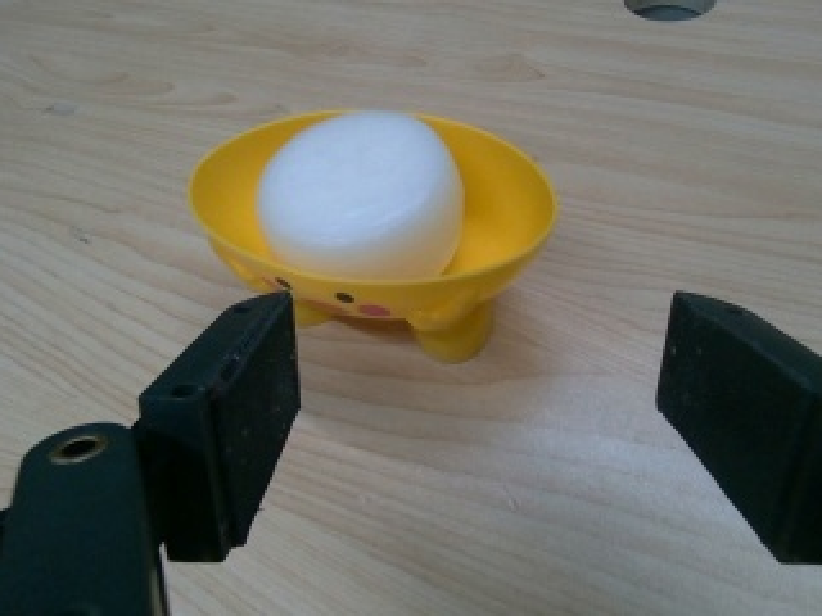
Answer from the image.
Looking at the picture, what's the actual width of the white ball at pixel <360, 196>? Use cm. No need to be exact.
6
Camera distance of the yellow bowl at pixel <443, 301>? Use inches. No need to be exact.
6
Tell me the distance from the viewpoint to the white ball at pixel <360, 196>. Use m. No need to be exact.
0.17
